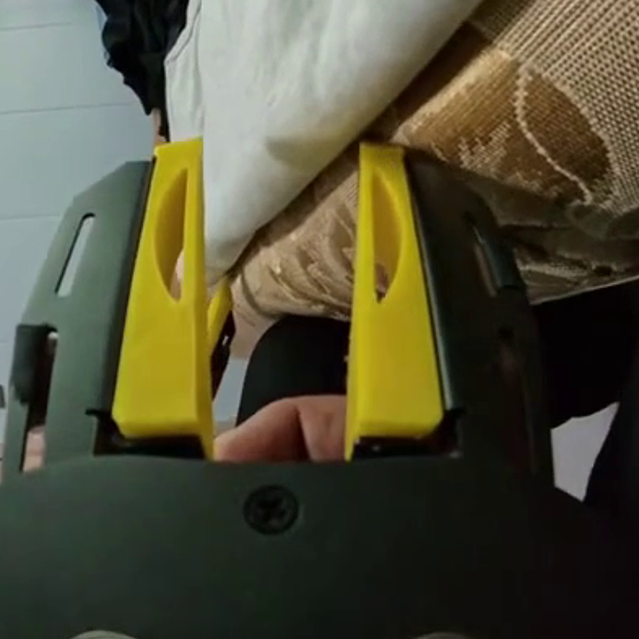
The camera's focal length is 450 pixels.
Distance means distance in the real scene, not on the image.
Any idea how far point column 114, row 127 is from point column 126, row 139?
Somewhere around 9 centimeters.

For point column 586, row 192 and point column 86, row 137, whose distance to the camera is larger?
Point column 86, row 137 lies farther out.

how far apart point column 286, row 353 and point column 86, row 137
Just about 213 centimeters.

